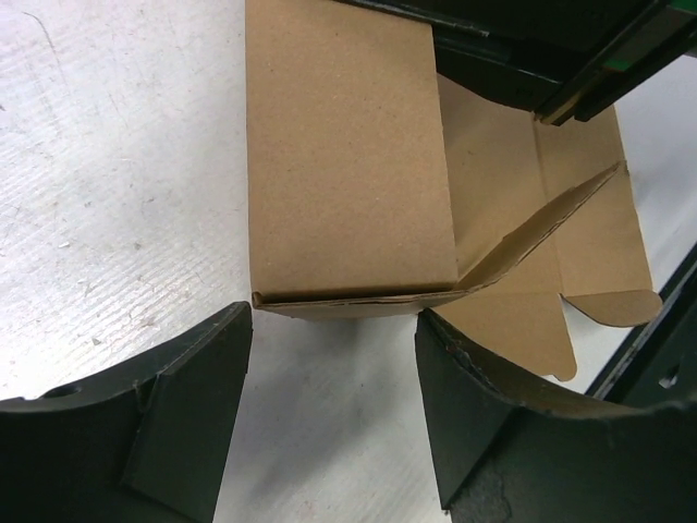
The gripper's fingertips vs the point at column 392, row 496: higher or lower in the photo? higher
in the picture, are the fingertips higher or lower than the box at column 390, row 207 lower
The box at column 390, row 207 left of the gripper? no
